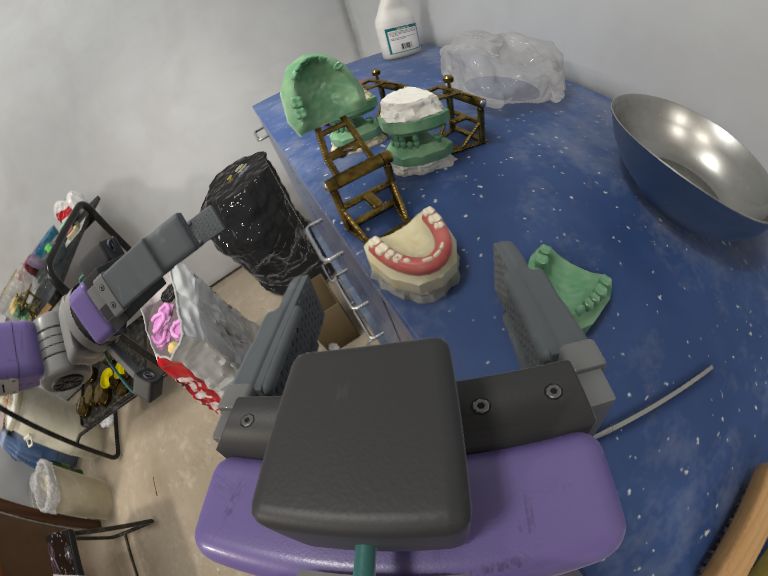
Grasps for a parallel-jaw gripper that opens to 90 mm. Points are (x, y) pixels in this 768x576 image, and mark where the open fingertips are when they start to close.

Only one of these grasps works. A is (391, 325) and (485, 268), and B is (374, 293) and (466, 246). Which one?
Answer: B

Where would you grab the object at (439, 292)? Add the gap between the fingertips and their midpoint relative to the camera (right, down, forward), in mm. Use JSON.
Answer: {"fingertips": [[357, 276], [471, 252]], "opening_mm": 88, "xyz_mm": [23, -18, 226]}

